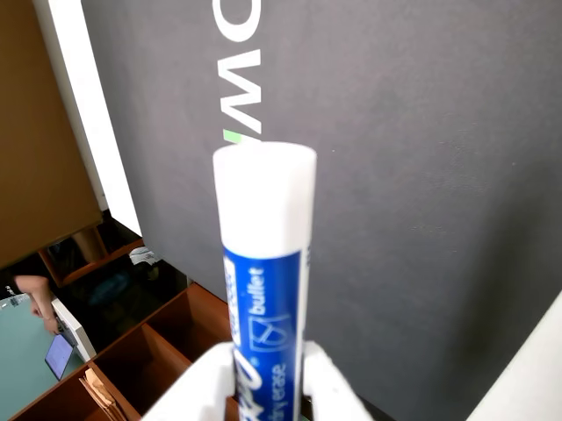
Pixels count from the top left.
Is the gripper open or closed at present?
The gripper is closed around an object.
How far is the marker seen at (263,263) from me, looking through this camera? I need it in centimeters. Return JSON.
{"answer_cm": 8.2}
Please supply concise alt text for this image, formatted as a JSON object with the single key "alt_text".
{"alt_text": "A gripper holding a blue and white dry erase marker in front of a dark grey surface with white lettering"}
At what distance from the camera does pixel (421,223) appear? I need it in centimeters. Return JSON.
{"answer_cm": 18.9}
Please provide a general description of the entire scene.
A blue and white dry erase marker is held upright in front of a large dark grey surface that bears partly visible white lettering. To the lower left are reddish-brown compartments. Beyond them, a person's arm and a laptop can be seen at a pale green table.
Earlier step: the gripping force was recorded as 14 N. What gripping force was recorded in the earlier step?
14 N
